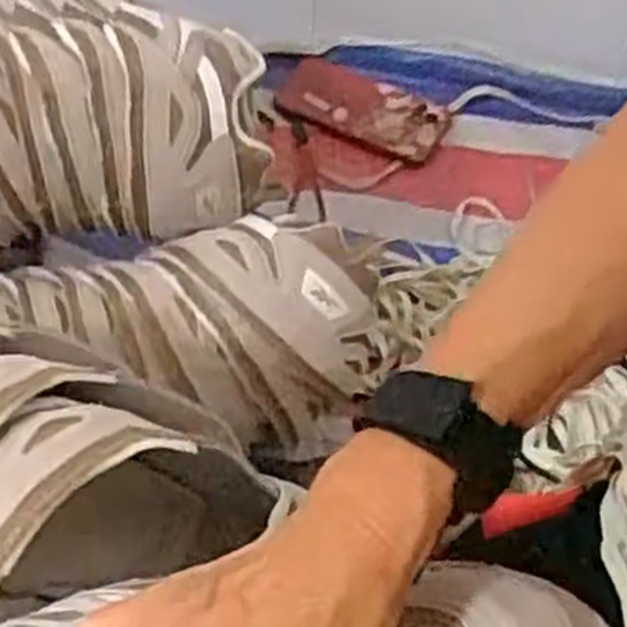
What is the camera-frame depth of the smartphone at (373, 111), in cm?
100.6
